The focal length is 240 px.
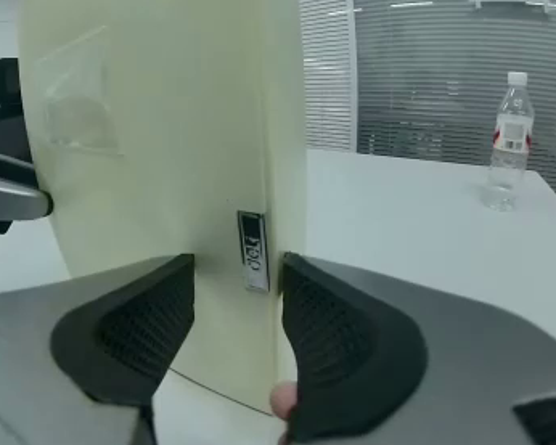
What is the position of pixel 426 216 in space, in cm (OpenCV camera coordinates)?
(24.7, 0.1, 39.3)

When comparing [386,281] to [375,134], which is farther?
[375,134]

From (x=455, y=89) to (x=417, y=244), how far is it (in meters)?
0.86

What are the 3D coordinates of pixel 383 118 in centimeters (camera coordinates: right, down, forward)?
(48.3, -43.5, 99.0)

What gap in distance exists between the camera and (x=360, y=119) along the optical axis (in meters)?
1.04

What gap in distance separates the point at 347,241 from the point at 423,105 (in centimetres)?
87.7

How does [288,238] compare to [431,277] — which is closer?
[288,238]

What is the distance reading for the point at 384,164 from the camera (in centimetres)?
59.1

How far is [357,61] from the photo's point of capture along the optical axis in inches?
35.33

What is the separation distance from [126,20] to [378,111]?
1125mm

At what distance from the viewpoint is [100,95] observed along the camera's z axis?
0.284ft

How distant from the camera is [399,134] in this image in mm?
996

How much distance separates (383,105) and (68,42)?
113.3 cm

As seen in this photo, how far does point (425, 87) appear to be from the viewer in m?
0.83

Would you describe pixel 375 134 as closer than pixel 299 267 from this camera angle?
No

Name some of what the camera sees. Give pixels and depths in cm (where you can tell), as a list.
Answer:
- slab [158,108]: 8.2 cm
- bottle [508,138]

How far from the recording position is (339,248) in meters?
0.35

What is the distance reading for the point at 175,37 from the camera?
6.5cm
